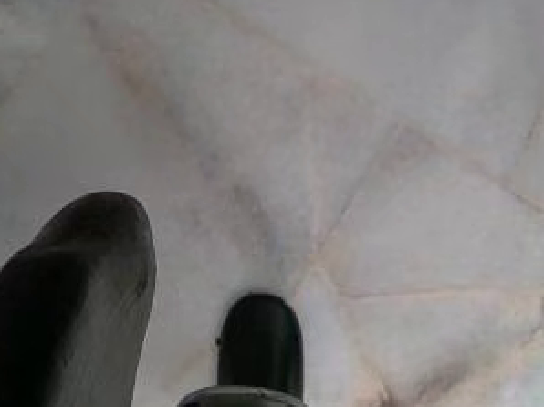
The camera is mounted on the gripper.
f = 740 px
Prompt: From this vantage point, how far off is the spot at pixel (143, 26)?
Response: It's 64.7 cm away.

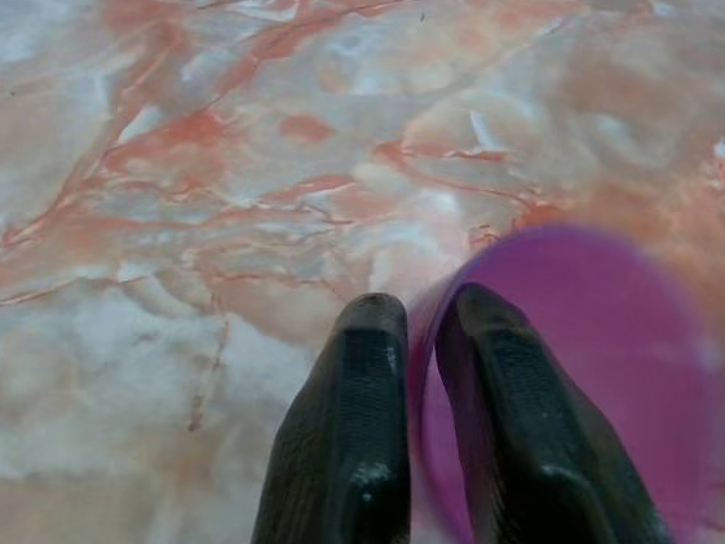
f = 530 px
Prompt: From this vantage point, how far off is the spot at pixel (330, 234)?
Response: It's 22.0 cm away.

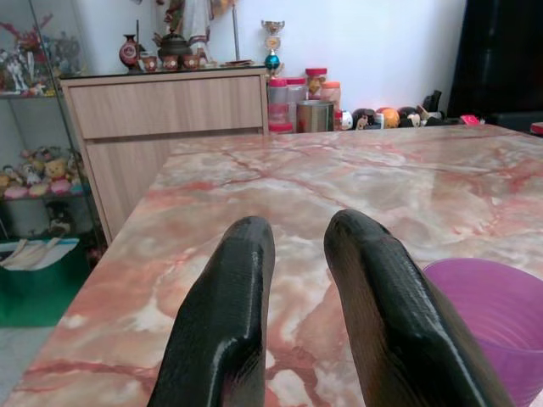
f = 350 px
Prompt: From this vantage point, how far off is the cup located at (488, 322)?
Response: It's 20.5 cm away.

